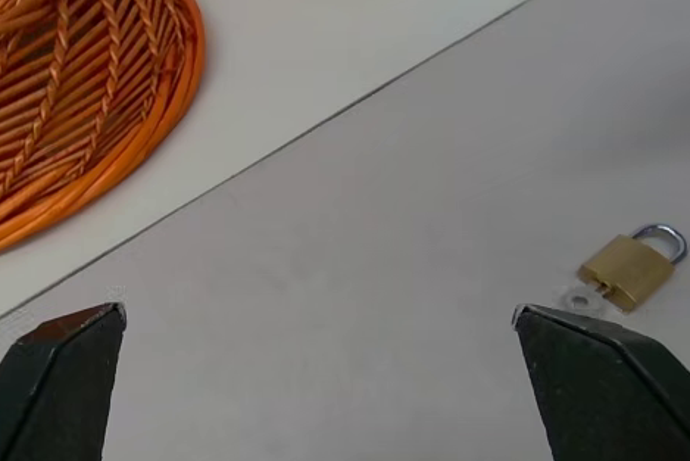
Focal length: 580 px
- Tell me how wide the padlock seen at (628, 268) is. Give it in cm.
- 2.4cm.
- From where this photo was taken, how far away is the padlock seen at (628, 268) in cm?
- 21.8cm.
